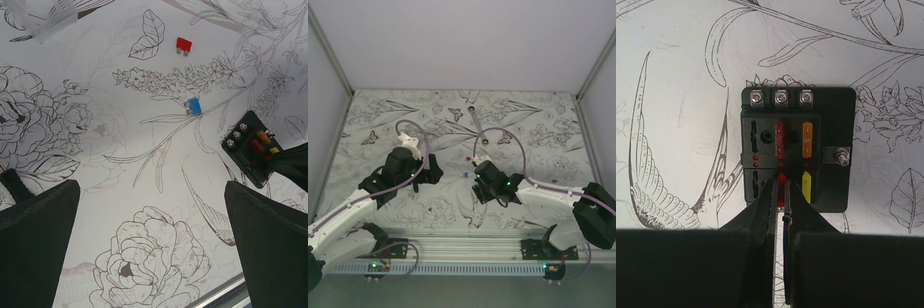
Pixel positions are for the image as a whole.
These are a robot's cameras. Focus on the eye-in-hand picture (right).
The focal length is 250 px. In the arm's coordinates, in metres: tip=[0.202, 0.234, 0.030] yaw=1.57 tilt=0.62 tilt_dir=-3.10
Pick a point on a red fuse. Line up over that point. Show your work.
Red fuse: pixel (782, 183)
Going straight down, the gripper lands at: (777, 171)
Error right in the picture ≈ 0.006 m
Error up in the picture ≈ 0.007 m, ignoring height (the point only appears below the landing spot because of the viewpoint)
Picture right, in the arm's axes = (cos(yaw), sin(yaw)) = (cos(1.57), sin(1.57)) = (0.001, 1.000)
Picture up, in the arm's axes = (-sin(yaw), cos(yaw)) = (-1.000, 0.001)
Move = error right × picture right + error up × picture up = 0.006 × (0.001, 1.000) + 0.007 × (-1.000, 0.001) = (-0.007, 0.006) m
Target = tip + move = (0.202, 0.234) + (-0.007, 0.006) = (0.195, 0.240) m
Length of the move = √((-0.007)² + 0.006²) = 0.009 m
Lined up before moving (within 0.02 m)? 0.009 < 0.02, so yes
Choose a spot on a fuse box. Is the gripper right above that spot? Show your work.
Fuse box: pixel (833, 137)
Going straight down, the gripper lands at: (777, 171)
Error right in the picture ≈ 0.037 m
Error up in the picture ≈ 0.025 m
Picture right, in the arm's axes = (cos(yaw), sin(yaw)) = (cos(1.57), sin(1.57)) = (0.001, 1.000)
Picture up, in the arm's axes = (-sin(yaw), cos(yaw)) = (-1.000, 0.001)
Move = error right × picture right + error up × picture up = 0.037 × (0.001, 1.000) + 0.025 × (-1.000, 0.001) = (-0.025, 0.037) m
Target = tip + move = (0.202, 0.234) + (-0.025, 0.037) = (0.177, 0.271) m
Length of the move = √((-0.025)² + 0.037²) = 0.045 m
Lined up (within 0.02 m)? 0.045 ≥ 0.02, so no
